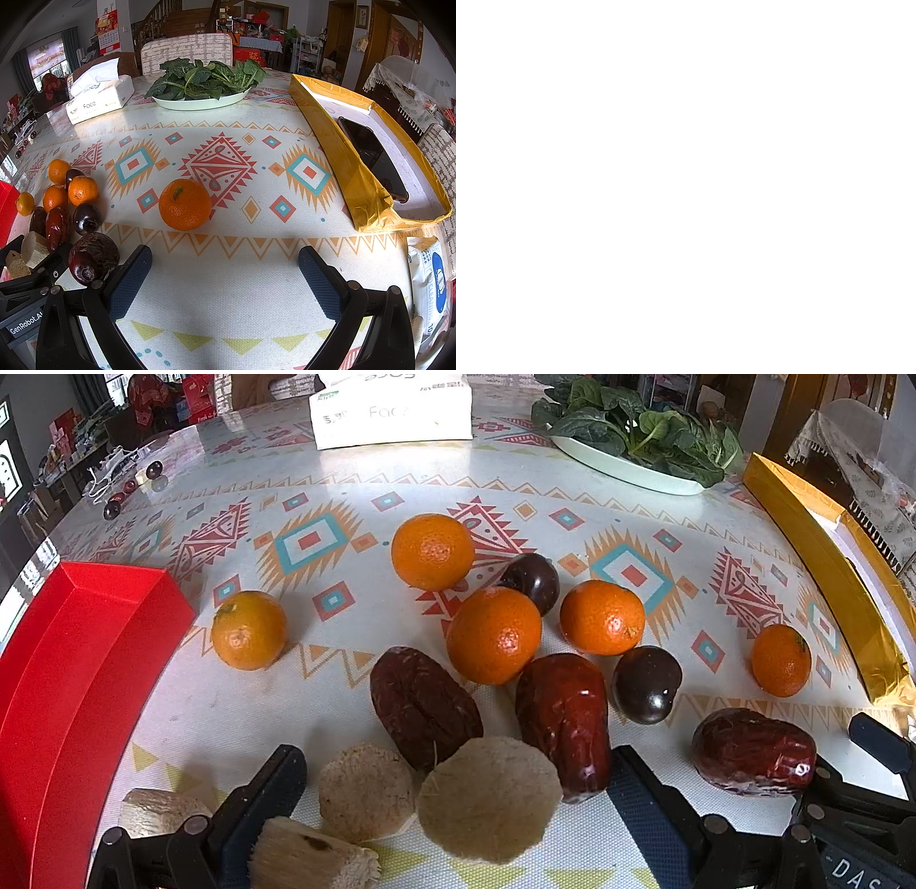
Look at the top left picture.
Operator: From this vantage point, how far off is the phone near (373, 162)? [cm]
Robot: 15.6 cm
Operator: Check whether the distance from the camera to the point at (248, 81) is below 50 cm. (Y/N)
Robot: Y
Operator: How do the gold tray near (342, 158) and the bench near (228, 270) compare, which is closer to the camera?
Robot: the bench
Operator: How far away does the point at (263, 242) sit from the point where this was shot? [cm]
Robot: 11.9 cm
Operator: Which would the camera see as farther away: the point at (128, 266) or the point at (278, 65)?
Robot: the point at (278, 65)
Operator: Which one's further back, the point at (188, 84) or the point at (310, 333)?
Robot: the point at (188, 84)
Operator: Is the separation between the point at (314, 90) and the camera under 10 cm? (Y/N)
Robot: N
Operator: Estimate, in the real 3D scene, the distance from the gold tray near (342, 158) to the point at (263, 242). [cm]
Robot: 11.0 cm
